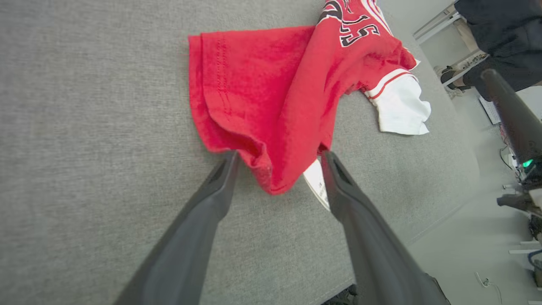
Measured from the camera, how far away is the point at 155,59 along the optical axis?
151 millimetres

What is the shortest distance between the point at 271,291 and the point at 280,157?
101 mm

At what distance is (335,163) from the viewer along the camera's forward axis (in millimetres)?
96

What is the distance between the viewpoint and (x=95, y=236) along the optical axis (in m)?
0.110

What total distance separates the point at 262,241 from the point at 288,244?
24mm

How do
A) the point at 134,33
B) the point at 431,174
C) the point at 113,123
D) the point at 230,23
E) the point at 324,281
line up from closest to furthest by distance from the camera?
the point at 113,123
the point at 134,33
the point at 324,281
the point at 230,23
the point at 431,174

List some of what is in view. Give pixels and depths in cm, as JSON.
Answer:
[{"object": "garment", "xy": [262, 93], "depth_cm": 17.9}]

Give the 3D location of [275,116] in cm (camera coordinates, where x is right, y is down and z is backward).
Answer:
(0.5, -2.5, -17.6)

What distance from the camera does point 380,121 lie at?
265 mm

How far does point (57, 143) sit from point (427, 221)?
392mm

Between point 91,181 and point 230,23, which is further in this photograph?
point 230,23

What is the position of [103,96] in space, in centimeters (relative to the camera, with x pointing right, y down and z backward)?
(-10.4, -3.1, -12.8)

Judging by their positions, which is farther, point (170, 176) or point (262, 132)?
point (262, 132)

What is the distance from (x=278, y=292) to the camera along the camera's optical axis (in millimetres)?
155

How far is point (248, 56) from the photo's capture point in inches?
7.11

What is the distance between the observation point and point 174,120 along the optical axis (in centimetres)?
14.4

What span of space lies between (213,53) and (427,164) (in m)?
0.335

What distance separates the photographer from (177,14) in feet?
0.570
